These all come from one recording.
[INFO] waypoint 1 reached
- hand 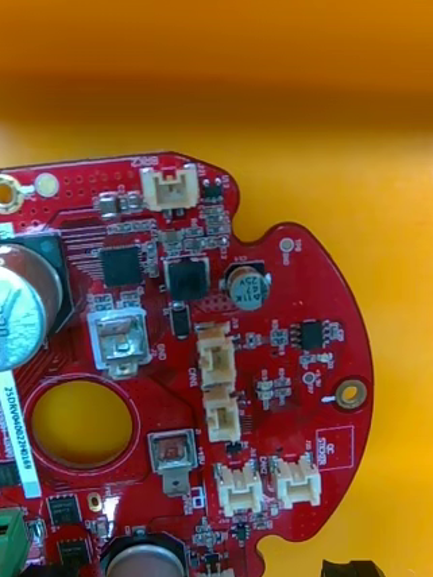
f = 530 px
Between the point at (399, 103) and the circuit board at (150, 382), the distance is 2.7 inches.
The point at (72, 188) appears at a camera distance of 3.3 inches.
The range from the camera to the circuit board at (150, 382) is 3.7 inches.
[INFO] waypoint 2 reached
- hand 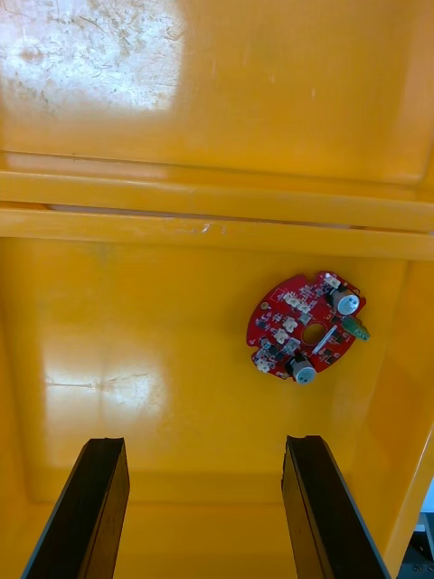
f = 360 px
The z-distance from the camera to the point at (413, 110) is 8.9 inches.
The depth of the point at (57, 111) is 8.5 inches.
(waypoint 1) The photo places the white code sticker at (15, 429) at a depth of 3.7 inches.
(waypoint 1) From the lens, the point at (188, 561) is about 4.2 inches away.
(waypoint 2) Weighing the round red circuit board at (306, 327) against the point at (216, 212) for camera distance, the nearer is the point at (216, 212).
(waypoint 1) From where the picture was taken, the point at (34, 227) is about 3.4 inches away.
